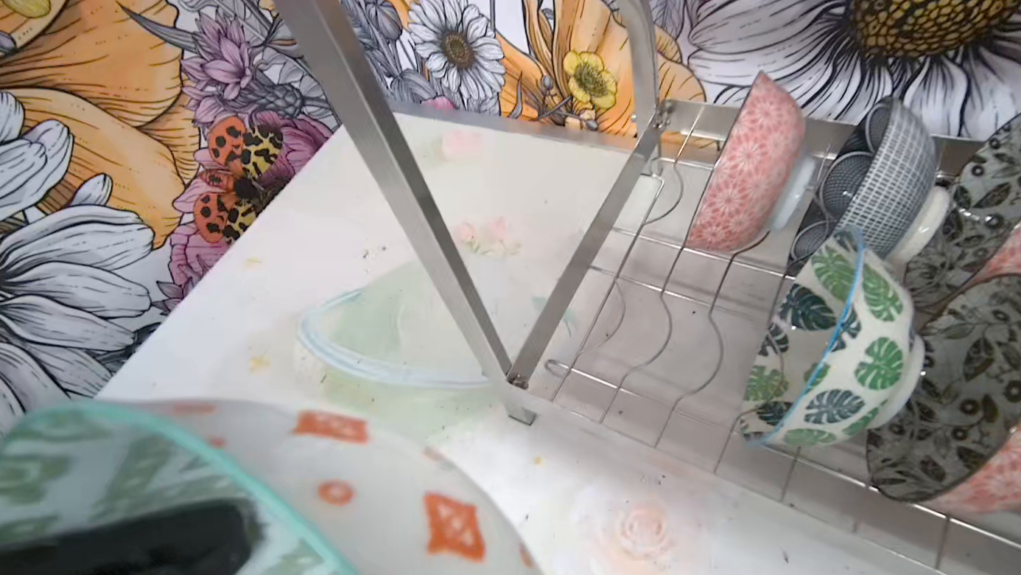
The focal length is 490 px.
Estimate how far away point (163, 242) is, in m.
0.547
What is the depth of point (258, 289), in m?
0.520
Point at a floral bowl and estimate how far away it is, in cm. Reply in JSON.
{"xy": [981, 412], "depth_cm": 27.7}
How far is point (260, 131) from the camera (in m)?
0.606
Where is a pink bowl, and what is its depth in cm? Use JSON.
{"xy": [760, 151], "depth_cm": 29.8}
